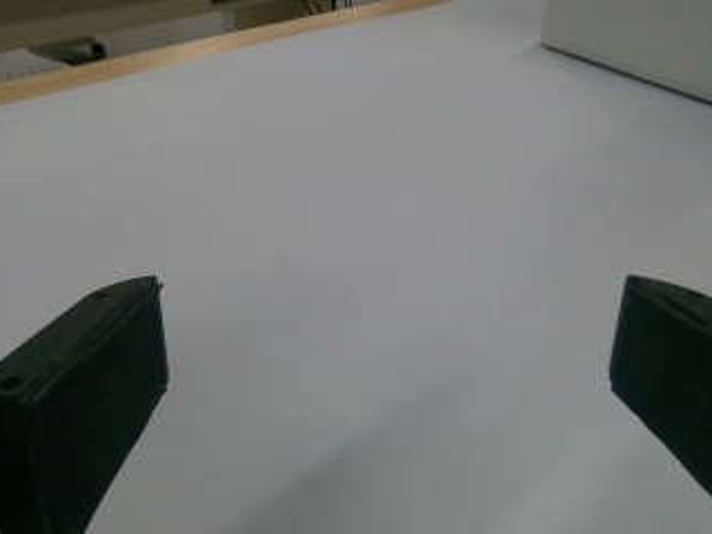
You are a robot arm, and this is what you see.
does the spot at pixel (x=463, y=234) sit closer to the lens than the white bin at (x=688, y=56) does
yes

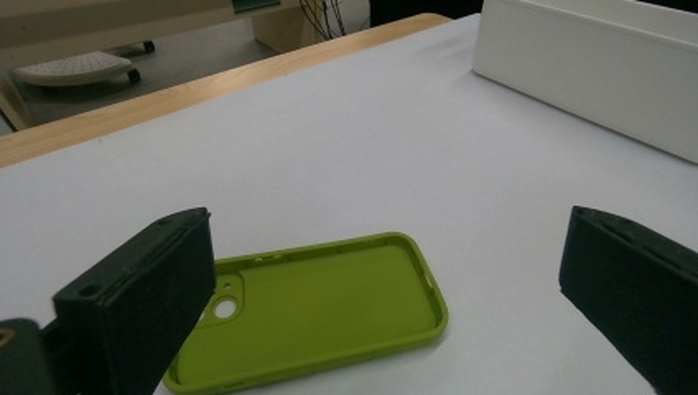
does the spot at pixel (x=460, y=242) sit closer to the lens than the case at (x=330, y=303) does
no

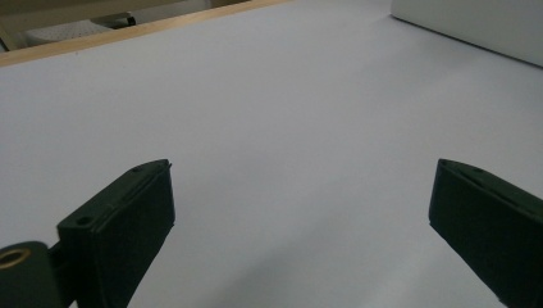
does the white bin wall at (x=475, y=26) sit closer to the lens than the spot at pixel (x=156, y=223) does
no

